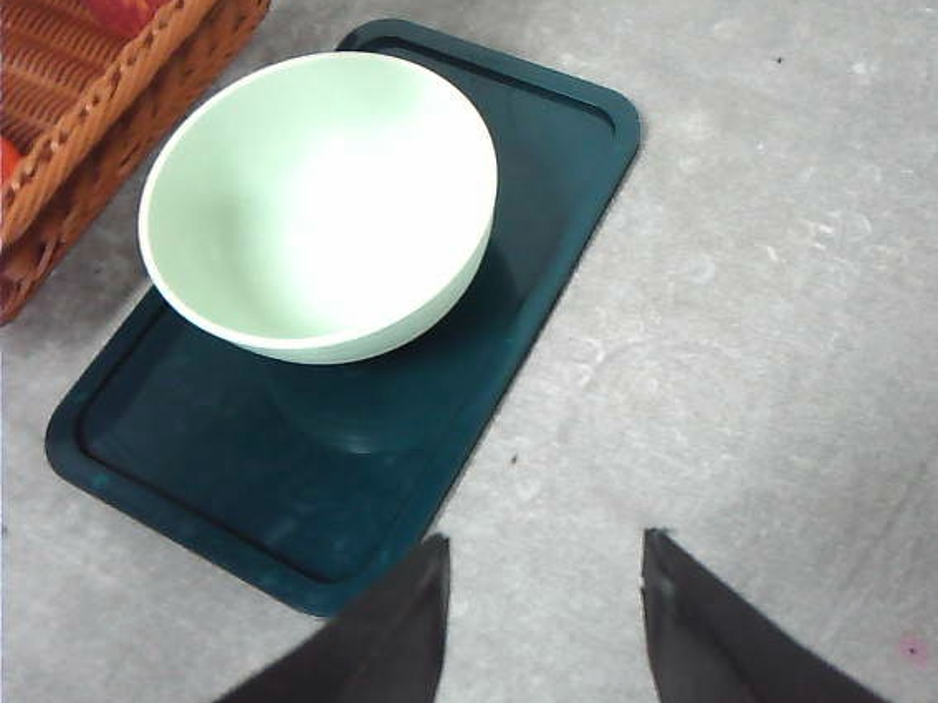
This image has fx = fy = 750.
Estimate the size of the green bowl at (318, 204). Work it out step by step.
Actual size ≈ 12.9 cm
Edge pixels: (141, 208), (493, 208)
Size in the image = 493 - 141 = 352 px
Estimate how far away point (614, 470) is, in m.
0.295
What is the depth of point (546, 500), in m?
0.292
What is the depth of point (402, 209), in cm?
33.0
